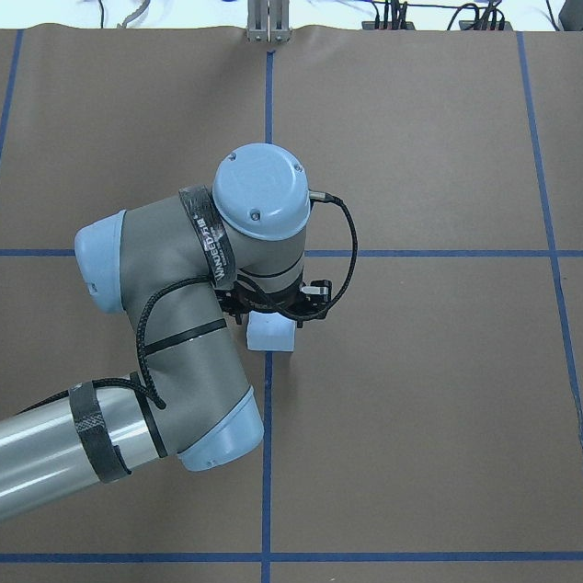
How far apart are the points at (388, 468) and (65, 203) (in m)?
0.582
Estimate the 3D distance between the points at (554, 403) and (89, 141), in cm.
75.3
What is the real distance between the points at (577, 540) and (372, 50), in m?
0.775
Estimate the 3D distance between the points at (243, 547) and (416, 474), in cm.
22.8
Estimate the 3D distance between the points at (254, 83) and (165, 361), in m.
0.637
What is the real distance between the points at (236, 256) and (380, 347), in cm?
37.2
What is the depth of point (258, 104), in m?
0.988
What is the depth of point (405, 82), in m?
1.011
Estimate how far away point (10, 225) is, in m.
0.908
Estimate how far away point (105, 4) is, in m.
1.198
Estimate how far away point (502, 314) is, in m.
0.870
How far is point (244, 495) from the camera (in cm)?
78.3
